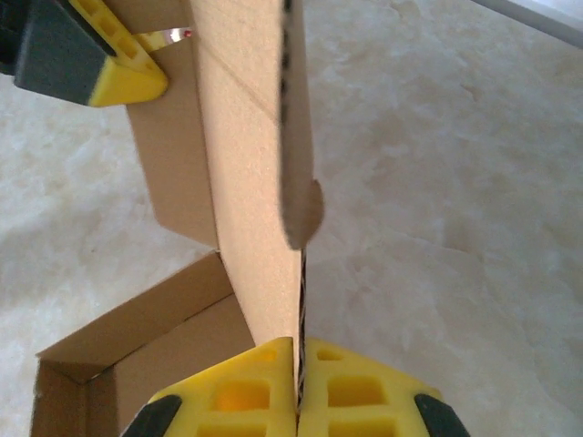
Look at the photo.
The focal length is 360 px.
Q: please estimate depth for point (127, 107)
A. 82.9 centimetres B. 20.9 centimetres C. 41.6 centimetres D. 10.5 centimetres
A: B
Q: Give me the depth of point (447, 297).
A. 16.2 centimetres B. 27.7 centimetres C. 9.5 centimetres D. 5.6 centimetres
A: B
Q: I'd like to know which is nearer the camera: point (560, 370) or point (525, 203).
A. point (525, 203) B. point (560, 370)
A: B
Q: Estimate the distance that separates point (43, 63) and point (386, 113).
A. 108.5 centimetres B. 56.7 centimetres C. 29.7 centimetres D. 15.5 centimetres
A: C
Q: Need depth of point (386, 113) from the camera.
A. 36.8 centimetres B. 72.5 centimetres C. 143.1 centimetres D. 18.6 centimetres
A: A
Q: Figure out whether point (43, 63) or point (59, 142) is nearer the camera.
A. point (43, 63) B. point (59, 142)
A: A
Q: Q: distance between point (447, 297) and point (59, 142)?
A. 84.6 centimetres B. 25.1 centimetres C. 46.0 centimetres D. 13.6 centimetres
A: C
Q: How far apart are point (560, 370) and point (525, 203) in real space, point to point?
A. 13.1 centimetres B. 20.8 centimetres
A: A
